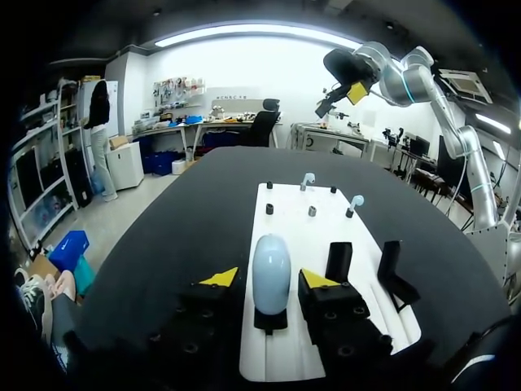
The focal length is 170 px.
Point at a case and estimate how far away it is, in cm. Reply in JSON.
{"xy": [271, 275], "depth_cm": 9.1}
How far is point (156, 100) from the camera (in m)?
2.340
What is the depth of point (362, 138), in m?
2.056
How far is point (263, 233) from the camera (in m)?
0.201
